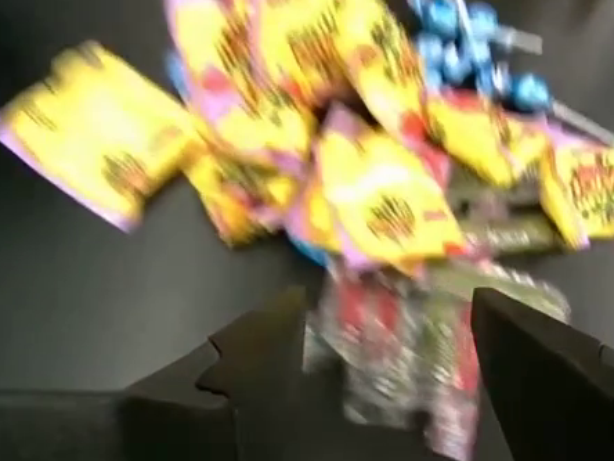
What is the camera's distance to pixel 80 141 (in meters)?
0.235

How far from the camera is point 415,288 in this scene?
228 millimetres

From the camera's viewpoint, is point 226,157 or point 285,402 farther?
point 226,157

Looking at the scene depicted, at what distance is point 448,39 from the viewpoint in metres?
0.287

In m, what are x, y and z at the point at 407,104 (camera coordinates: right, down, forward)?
(0.053, -0.067, 0.233)

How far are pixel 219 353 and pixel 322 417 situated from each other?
0.160m

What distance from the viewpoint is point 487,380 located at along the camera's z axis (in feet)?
0.305

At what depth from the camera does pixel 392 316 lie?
22.3 centimetres

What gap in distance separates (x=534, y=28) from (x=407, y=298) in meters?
0.233

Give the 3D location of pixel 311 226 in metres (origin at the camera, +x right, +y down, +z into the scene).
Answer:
(0.003, -0.002, 0.216)

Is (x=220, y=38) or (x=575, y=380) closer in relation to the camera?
(x=575, y=380)

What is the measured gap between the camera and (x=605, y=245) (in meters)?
0.262

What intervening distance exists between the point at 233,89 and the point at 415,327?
0.495 feet

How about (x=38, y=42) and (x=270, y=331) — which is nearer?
(x=270, y=331)

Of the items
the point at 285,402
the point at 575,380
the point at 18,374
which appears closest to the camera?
the point at 575,380

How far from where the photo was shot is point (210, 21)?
0.244m

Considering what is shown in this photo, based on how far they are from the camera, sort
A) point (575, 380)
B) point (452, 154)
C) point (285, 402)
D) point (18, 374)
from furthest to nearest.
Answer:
point (452, 154)
point (18, 374)
point (285, 402)
point (575, 380)

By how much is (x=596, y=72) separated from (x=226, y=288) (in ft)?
0.981

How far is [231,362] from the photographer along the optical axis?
2.71 inches

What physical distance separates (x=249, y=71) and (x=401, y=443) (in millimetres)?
202

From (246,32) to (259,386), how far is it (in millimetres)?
214

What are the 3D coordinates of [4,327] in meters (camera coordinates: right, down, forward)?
(-0.137, 0.044, 0.216)

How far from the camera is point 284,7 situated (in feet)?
0.791
